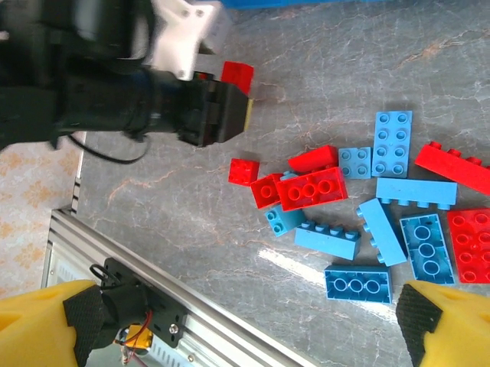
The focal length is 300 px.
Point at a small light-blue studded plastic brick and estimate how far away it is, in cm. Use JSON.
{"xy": [393, 125], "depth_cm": 28.5}
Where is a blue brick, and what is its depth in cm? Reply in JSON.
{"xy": [349, 283], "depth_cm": 30.9}
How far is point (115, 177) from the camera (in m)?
0.534
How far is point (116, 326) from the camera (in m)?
0.427
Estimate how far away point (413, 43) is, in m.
0.291
